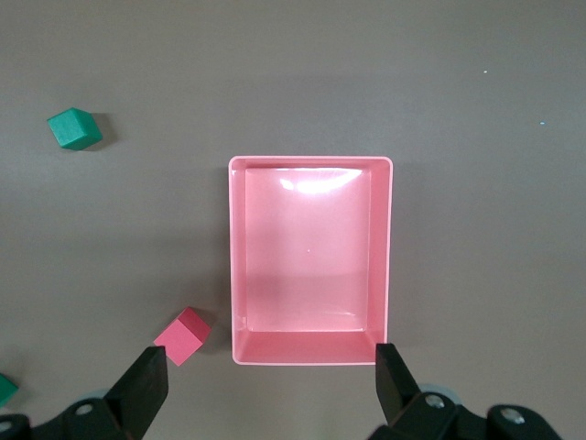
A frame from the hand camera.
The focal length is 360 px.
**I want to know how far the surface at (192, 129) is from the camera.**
60.3 centimeters

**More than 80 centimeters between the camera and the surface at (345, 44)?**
nope

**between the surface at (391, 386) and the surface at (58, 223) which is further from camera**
the surface at (58, 223)

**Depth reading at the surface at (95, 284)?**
63.6 centimeters

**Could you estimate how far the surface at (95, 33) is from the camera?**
58.5 centimeters

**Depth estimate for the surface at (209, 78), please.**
59.3 centimeters

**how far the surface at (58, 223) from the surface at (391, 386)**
67.7 centimeters

